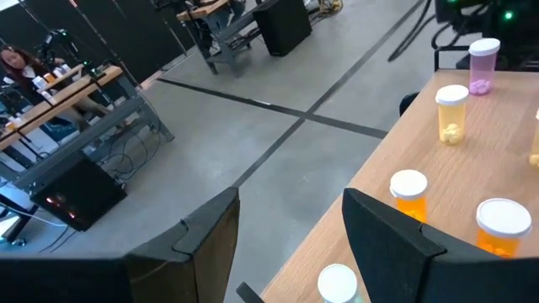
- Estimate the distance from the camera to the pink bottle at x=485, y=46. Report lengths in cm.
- About 29.5 cm
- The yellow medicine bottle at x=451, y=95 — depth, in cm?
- About 26.1 cm
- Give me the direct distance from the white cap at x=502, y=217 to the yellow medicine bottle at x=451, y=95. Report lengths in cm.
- About 13.6 cm
